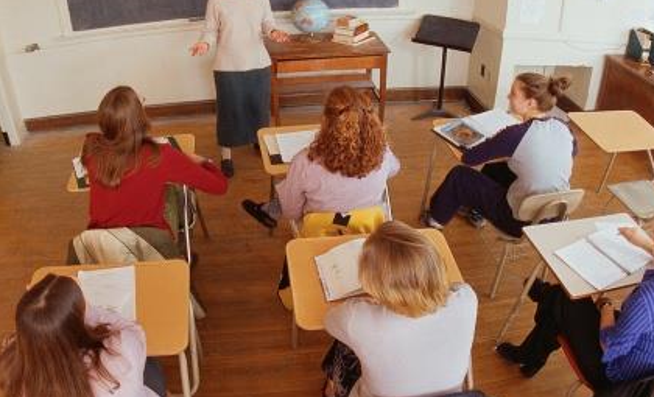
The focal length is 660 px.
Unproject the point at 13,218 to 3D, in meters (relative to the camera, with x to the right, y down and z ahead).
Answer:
(-2.07, 0.14, 4.36)

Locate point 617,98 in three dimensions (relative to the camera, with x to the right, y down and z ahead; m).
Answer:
(2.36, -0.81, 5.33)

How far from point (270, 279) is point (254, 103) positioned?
4.85 ft

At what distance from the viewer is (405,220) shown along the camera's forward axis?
4.25 meters

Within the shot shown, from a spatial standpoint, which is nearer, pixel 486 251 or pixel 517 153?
pixel 517 153

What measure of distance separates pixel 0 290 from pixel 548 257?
9.74ft

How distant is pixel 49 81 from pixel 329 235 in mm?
3547

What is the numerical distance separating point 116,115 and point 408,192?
2393mm

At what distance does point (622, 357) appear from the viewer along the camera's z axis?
237 cm

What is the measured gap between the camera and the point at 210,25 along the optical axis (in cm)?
431

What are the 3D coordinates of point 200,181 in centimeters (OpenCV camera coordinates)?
(-55, -7, 288)

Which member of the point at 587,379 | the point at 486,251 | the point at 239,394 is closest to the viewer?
the point at 587,379

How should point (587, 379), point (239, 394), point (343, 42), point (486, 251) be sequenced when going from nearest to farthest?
point (587, 379) < point (239, 394) < point (486, 251) < point (343, 42)

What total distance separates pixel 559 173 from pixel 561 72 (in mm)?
3100

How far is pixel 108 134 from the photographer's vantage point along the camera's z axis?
272 cm

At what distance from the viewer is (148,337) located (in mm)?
2206

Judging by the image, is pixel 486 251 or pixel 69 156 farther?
pixel 69 156

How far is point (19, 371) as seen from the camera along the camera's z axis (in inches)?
67.2

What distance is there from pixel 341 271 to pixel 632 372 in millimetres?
1131

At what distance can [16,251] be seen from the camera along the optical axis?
4043 mm

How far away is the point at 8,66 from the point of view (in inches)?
204

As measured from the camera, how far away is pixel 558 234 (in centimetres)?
280
